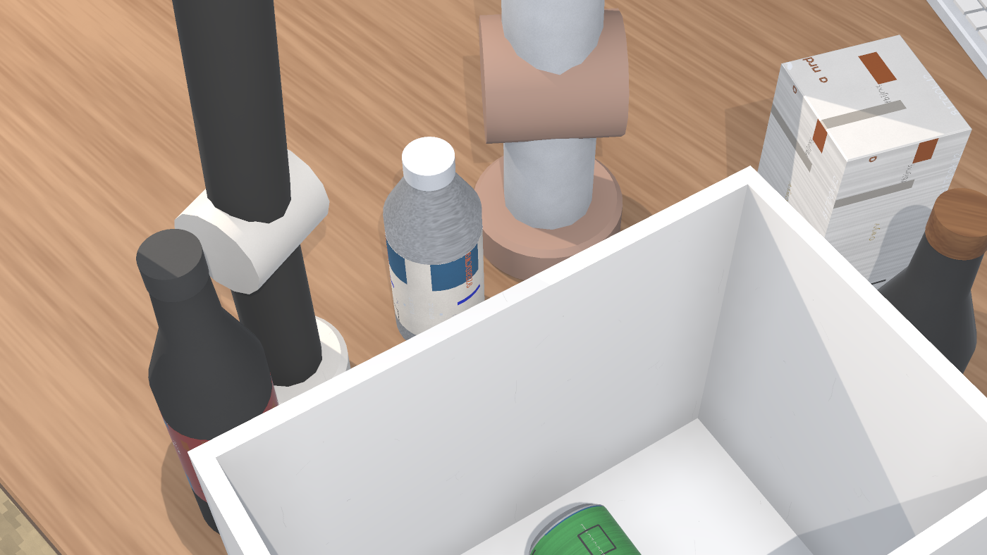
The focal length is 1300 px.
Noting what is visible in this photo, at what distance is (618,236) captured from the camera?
0.614m

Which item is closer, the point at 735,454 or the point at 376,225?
the point at 735,454

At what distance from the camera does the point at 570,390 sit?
682 mm

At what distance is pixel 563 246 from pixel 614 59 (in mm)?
145

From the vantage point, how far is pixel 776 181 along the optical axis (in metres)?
0.750

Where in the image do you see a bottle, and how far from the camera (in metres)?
(433,239), 0.753 metres

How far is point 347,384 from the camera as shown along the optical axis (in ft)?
1.853

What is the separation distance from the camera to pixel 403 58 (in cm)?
100.9

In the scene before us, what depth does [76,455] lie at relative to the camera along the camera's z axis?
0.797 metres

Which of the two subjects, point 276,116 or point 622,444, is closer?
point 276,116

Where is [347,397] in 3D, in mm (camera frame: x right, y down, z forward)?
(-63, 52, 568)

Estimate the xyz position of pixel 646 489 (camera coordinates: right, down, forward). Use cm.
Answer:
(9.1, 12.6, 77.5)

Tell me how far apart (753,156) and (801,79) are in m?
0.248

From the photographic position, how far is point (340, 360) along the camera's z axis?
31.31 inches

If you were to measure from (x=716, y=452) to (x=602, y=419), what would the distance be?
0.100 meters

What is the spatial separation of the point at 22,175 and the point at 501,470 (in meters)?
0.453

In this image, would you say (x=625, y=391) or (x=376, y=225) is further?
(x=376, y=225)

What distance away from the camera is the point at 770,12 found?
1.036 m
